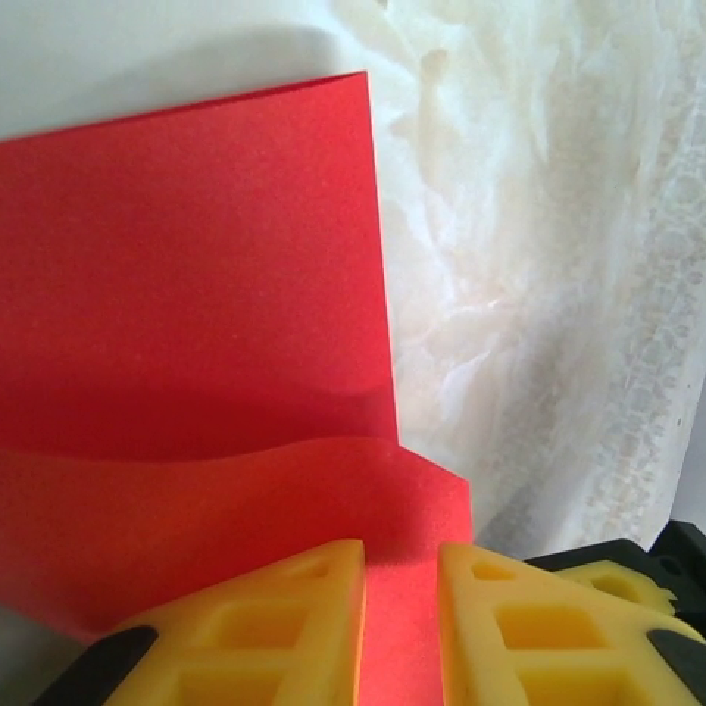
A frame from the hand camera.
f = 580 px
In this wrist-cam shot, is the red paper sheet located at <81, 544> right of the fingers?
Answer:
Nope
Which direction, up or down in its own view, must the hand go to point right at the red paper sheet located at <81, 544>?
Answer:
Up
